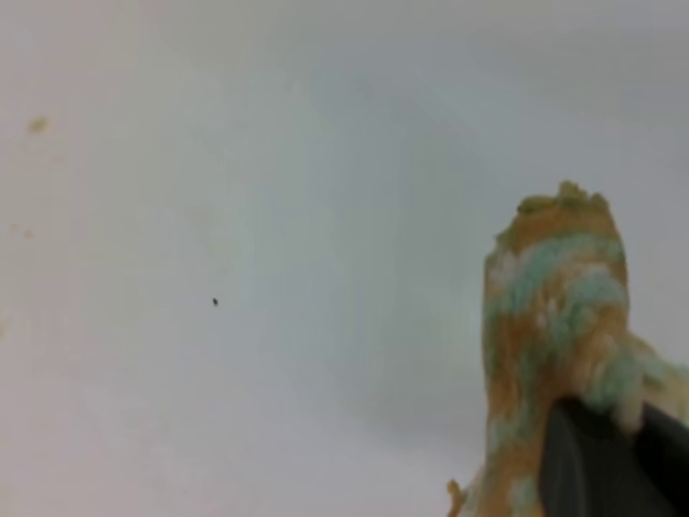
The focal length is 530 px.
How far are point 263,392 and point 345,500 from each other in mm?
56

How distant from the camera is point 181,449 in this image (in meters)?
0.23

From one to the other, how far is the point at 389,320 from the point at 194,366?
3.56 inches

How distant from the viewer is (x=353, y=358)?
23.8 cm

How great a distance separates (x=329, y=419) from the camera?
0.23 meters

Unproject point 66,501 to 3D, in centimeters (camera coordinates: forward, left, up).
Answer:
(22.8, 11.9, -10.9)

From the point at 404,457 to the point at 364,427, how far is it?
2.1 centimetres

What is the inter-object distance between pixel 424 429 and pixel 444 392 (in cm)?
1.8

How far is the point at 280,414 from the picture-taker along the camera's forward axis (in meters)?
0.23

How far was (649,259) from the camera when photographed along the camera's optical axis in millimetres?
246

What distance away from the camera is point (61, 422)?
0.24 metres

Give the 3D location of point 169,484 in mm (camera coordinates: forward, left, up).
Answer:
(226, 74, -101)

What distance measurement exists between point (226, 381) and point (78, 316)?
0.08 m

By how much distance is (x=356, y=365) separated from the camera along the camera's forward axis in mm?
237

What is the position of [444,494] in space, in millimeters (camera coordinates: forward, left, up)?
(224, -42, -105)

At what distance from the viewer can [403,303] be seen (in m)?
0.24

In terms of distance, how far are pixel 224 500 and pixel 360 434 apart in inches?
2.45

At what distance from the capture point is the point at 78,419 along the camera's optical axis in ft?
0.78
